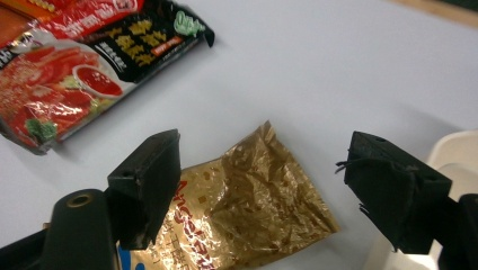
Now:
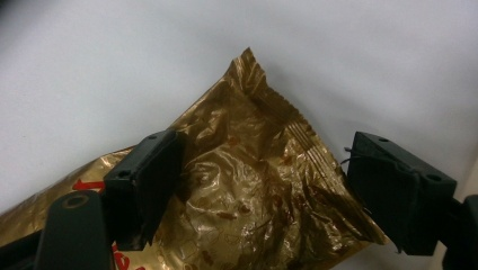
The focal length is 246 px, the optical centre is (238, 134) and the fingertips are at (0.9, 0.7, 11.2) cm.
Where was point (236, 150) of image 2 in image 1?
[256, 174]
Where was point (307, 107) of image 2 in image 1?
[299, 156]
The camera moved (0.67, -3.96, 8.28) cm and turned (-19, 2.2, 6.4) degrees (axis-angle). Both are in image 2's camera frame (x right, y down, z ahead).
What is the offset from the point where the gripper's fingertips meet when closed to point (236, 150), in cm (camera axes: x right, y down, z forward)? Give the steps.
In image 1: (256, 174)
Lens distortion: small
Corrected for the turn = (256, 174) rotated by (19, -2.2, -6.4) degrees = (246, 90)
Disparity in y = 90 - 150 = -60 px
Pixels from centre = 90 - 134 = -44 px
Depth = (focal length * move down - pixels from centre * move ahead) / disparity = (246 * (-3.96) - (-44) * 8.28) / (-60) = (-974.16 - (-364.32)) / (-60) = -609.84 / (-60) = 10.2 cm
Right of the camera = (x - centre x) * depth / focal length = (236 - 238) * 10.2 / 246 = -0.1 cm
Down from the camera = (y - centre y) * depth / focal length = (150 - 134) * 10.2 / 246 = 0.7 cm
Offset = (right, down, depth) - fingertips = (-0.1, 0.7, 10.2) - (0.9, 0.7, 11.2) = (-1.0, 0.0, -1.0) cm
If I closed now, would that point be between the fingertips? yes
